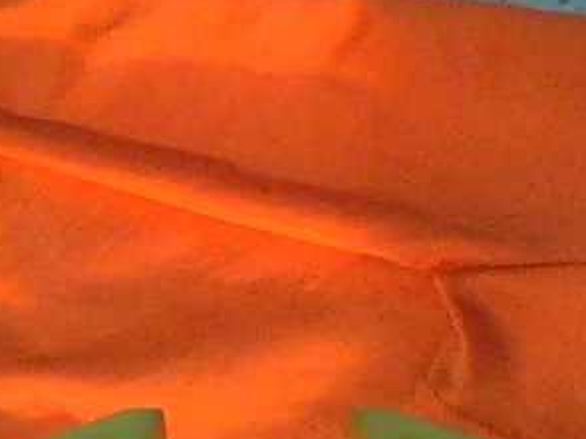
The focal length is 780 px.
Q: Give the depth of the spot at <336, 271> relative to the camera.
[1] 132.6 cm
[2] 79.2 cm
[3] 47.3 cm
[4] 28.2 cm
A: [4] 28.2 cm
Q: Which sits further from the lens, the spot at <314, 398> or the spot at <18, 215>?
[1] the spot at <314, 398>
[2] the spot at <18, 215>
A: [2] the spot at <18, 215>
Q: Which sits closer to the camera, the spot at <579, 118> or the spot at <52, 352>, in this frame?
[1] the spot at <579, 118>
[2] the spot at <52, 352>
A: [1] the spot at <579, 118>
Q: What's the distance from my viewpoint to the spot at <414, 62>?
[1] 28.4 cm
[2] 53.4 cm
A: [1] 28.4 cm
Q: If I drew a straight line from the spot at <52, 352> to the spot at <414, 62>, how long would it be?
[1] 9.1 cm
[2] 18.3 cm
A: [2] 18.3 cm
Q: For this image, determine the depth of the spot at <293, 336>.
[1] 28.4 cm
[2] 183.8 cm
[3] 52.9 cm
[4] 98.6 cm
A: [1] 28.4 cm
